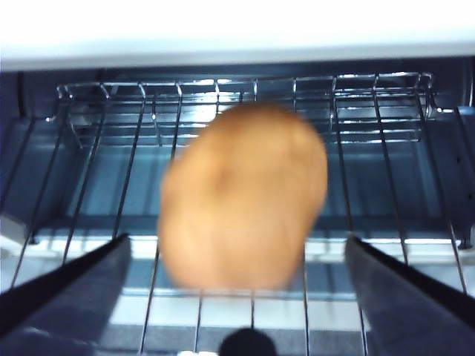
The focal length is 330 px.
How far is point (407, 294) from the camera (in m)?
0.089
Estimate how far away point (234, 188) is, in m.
0.115
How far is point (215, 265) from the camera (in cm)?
11.3
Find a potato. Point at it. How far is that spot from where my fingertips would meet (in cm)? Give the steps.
Where the fingertips would meet: at (246, 257), depth ≈ 12.3 cm
Potato: at (245, 190), depth ≈ 11.4 cm
Ahead = object depth − fingertip depth = 11.4 − 12.3 = -0.9 cm
Right of the fingertips ≈ 0.0 cm
Down from the fingertips ≈ -2.5 cm
Straight-line distance = √(ahead² + right² + down²) = √((-0.9)² + 0.0² + (-2.5)²) = 2.7 cm
